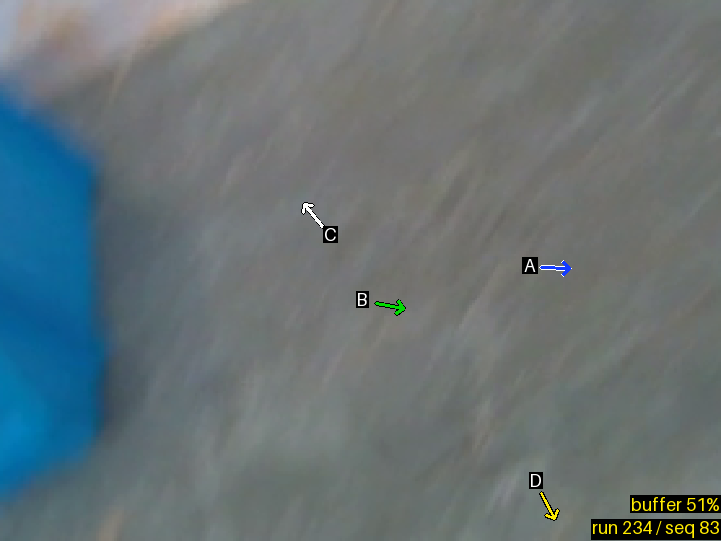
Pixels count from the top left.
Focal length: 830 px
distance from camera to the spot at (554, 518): 325 mm.
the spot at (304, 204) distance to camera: 445 mm.
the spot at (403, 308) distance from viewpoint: 392 mm.
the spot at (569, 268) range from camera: 365 mm.
